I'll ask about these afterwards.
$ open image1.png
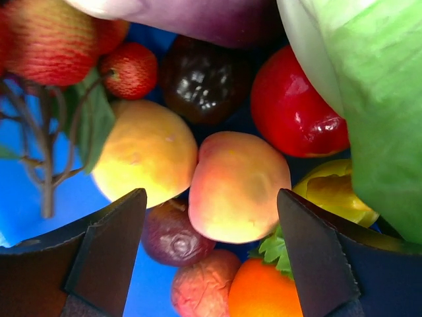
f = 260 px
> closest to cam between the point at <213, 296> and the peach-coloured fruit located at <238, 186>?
The peach-coloured fruit located at <238, 186>
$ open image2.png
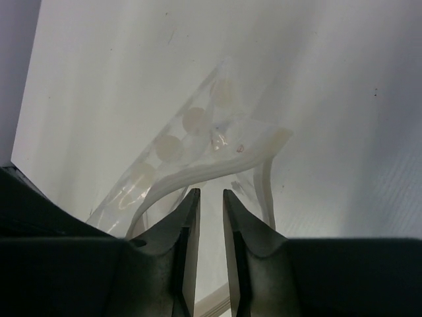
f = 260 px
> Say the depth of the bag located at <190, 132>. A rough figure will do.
29 centimeters
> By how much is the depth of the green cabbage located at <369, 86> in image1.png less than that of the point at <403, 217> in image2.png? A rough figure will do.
12 centimeters
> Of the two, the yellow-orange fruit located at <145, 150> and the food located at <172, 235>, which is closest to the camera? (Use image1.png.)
The yellow-orange fruit
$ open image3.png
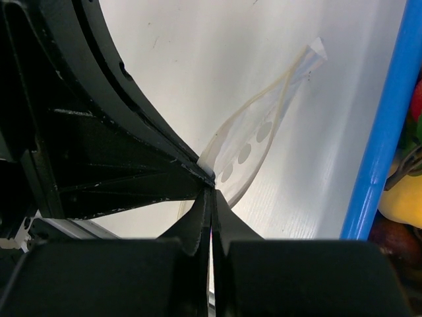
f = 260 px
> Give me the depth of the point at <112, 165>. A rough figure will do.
12 centimeters
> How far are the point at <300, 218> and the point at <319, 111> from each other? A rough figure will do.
13 centimeters
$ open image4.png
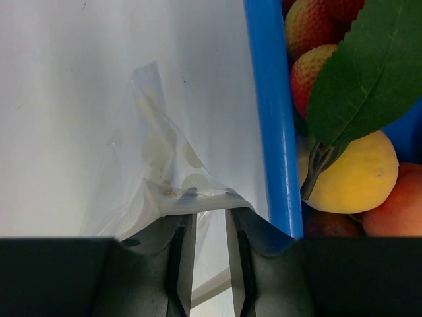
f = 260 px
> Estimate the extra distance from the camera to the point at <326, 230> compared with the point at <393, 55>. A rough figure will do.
13 centimeters
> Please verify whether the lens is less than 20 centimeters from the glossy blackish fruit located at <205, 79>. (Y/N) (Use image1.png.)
Y
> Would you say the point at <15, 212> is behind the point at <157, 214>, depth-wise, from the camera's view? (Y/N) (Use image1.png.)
N
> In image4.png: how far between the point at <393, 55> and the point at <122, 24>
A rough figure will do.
24 centimeters
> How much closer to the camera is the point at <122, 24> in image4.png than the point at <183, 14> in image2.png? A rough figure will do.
5 centimeters
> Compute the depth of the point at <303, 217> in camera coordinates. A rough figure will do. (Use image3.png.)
32 centimeters
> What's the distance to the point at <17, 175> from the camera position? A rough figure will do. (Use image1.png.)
13 centimeters
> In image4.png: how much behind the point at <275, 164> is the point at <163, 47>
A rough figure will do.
11 centimeters
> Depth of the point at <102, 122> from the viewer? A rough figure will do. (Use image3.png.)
9 centimeters
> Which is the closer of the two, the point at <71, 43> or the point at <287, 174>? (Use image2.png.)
The point at <287, 174>
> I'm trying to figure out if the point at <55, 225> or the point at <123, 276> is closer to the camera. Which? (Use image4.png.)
The point at <123, 276>
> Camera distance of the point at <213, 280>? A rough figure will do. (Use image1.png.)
21 centimeters
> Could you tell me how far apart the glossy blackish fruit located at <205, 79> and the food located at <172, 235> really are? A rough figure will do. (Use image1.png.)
12 centimeters
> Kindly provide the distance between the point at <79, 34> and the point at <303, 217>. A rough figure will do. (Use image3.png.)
31 centimeters
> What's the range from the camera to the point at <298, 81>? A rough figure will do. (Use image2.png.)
23 centimeters
